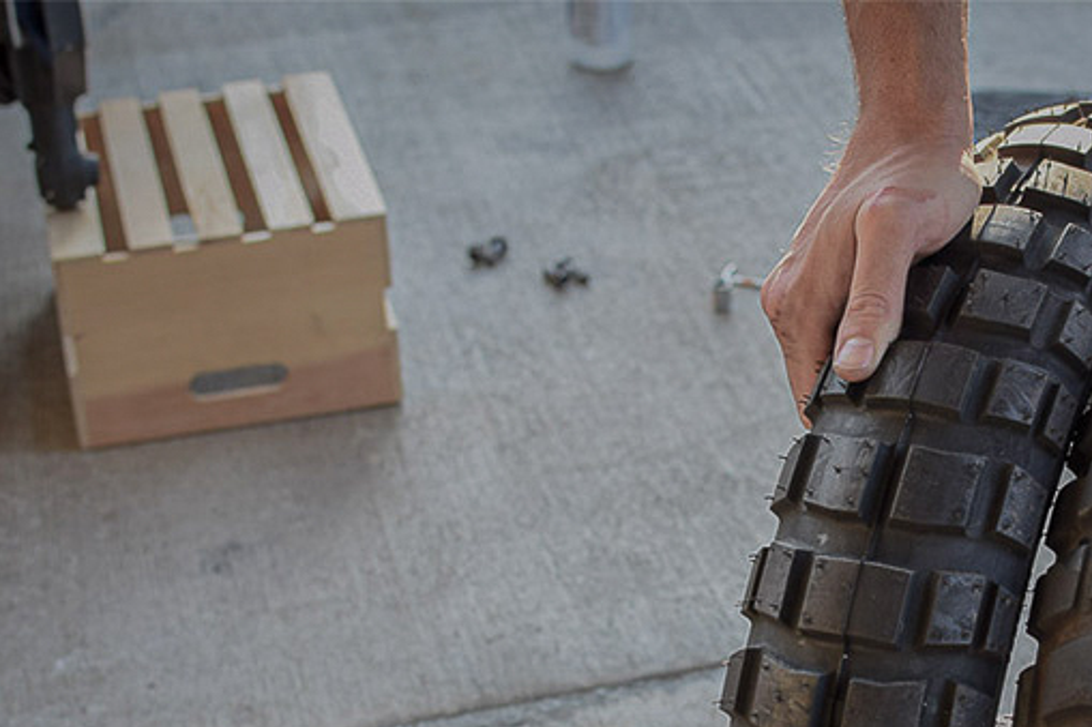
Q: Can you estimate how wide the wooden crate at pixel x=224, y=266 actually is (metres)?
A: ~0.300 m
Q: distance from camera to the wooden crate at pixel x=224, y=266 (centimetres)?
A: ~244.9 cm
